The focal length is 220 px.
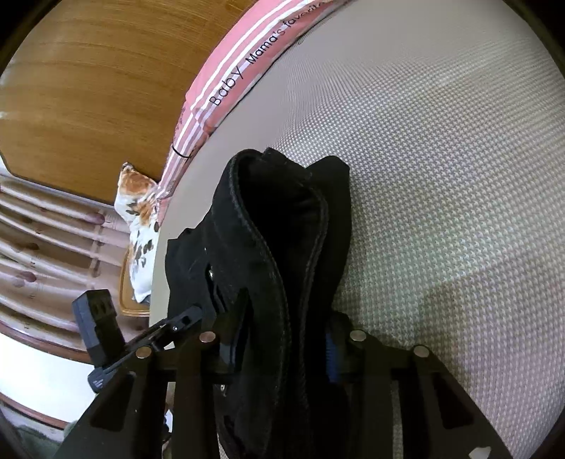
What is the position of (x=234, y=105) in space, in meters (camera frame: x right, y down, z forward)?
(-0.088, -0.255, 0.353)

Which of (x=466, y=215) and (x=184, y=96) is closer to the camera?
(x=466, y=215)

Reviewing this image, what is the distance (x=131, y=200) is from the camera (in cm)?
81.6

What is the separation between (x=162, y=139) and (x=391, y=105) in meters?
0.77

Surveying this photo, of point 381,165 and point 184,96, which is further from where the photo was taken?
point 184,96

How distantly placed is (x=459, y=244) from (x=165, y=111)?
2.455ft

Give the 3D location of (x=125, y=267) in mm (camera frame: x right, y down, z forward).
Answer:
(-858, 149, 982)

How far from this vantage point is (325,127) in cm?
15.4

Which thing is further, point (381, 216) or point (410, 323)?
point (381, 216)

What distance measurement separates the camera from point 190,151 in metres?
0.47

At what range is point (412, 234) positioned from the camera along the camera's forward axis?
0.293 ft

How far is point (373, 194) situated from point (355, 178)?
1.8 cm

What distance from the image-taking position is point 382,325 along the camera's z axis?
91mm

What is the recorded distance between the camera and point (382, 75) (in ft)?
0.38

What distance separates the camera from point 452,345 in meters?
0.06

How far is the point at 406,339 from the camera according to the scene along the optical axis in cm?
7.9

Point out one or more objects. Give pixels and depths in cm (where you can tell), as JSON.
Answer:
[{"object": "floral cushion", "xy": [138, 219], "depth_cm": 89.7}, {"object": "pants", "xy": [282, 211]}]

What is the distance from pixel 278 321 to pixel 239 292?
0.03 metres
